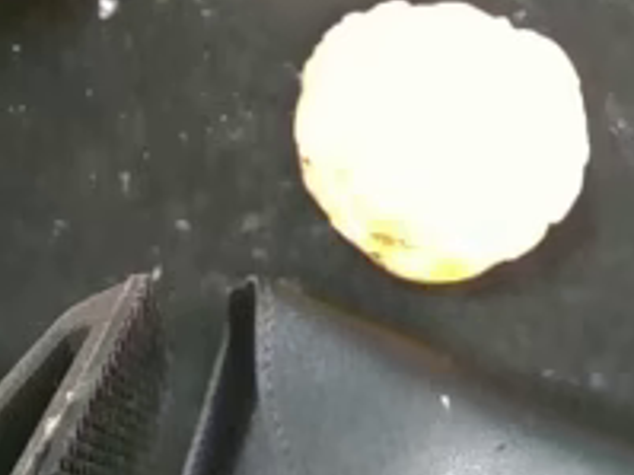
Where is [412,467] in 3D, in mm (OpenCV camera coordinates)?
(22, 53, 235)

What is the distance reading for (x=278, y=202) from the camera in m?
0.291

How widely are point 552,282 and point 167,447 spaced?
0.119 metres

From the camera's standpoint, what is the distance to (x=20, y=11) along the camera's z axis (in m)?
0.295

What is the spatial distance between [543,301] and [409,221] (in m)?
0.057

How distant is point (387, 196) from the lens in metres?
0.262

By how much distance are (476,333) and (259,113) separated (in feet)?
0.285

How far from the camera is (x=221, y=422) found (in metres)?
0.263

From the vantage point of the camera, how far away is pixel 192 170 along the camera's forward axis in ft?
0.948

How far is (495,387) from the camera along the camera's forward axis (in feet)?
0.871

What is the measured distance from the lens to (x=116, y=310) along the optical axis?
11.2cm

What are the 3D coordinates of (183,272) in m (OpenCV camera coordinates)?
(-0.034, 0.010, 0.278)

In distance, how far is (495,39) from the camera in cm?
26.9

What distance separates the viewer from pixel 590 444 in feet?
0.808

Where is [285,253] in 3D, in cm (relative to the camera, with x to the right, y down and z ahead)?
(-0.8, 0.5, 28.6)

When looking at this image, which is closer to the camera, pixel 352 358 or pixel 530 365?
pixel 352 358

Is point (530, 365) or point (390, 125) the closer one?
point (390, 125)

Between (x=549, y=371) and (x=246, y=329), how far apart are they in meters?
0.089

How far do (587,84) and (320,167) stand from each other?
0.337 ft

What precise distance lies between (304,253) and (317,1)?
0.260ft
